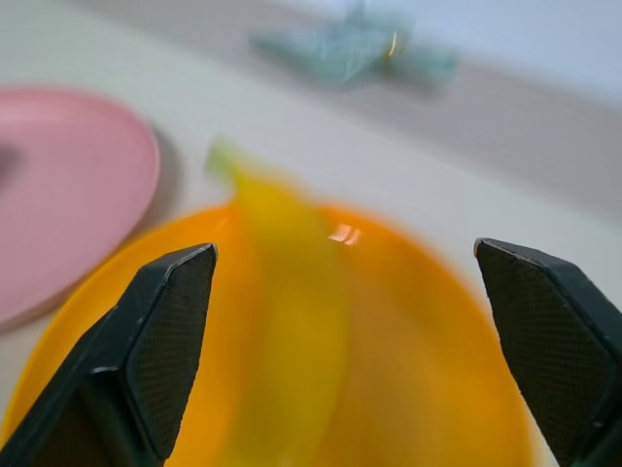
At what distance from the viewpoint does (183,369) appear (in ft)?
0.254

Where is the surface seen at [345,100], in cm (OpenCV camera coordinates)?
(3.6, -12.1, 35.1)

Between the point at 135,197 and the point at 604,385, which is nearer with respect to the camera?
the point at 604,385

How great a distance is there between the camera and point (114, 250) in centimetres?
20.3

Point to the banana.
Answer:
(287, 322)

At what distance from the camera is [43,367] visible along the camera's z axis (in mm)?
152

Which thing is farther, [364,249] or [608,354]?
[364,249]

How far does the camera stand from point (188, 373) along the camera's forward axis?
80mm

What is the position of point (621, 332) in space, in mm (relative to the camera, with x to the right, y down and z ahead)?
(50, 16, 60)

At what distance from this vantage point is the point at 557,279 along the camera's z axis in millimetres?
71

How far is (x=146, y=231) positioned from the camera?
0.716 ft

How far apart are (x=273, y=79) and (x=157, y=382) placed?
0.346 meters

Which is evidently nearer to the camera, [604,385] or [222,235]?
[604,385]

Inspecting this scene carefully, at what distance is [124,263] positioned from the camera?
7.23 inches

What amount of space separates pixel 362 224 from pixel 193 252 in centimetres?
13.9

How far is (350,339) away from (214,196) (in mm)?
124

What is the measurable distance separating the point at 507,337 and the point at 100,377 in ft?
0.268

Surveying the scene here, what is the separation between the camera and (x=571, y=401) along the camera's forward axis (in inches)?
2.58
